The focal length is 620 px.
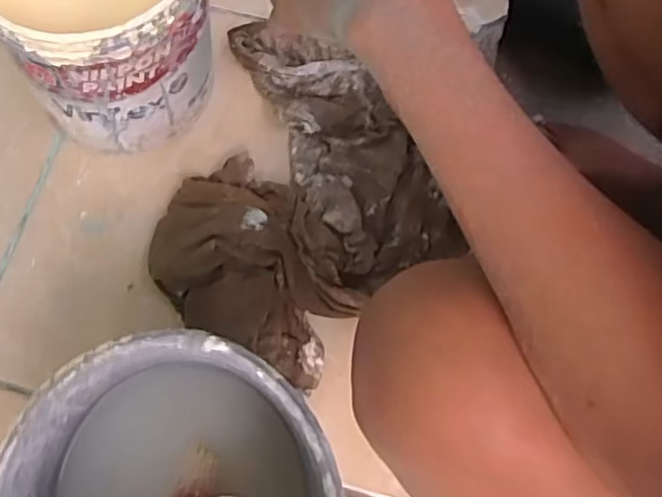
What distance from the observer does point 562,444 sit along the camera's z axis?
279 millimetres

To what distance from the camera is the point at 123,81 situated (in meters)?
0.436

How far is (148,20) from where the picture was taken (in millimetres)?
384

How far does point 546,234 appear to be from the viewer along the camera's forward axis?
0.251m

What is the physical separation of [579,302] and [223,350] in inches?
7.05

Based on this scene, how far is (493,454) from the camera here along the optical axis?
0.934ft

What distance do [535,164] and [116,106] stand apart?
338 millimetres

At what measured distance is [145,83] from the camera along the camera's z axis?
0.451m

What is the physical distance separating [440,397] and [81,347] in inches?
12.83

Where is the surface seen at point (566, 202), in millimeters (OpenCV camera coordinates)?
(87, -20, 252)

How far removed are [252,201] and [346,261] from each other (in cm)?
9.1

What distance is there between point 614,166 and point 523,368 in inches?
17.55

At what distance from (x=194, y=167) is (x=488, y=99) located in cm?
35.5

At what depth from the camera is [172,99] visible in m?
0.494

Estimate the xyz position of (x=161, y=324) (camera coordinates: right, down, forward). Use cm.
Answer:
(-14.2, 5.8, 51.4)

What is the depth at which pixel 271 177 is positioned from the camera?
0.562m

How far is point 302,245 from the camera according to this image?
519 mm

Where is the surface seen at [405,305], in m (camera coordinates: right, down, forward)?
(0.031, 0.022, 0.299)
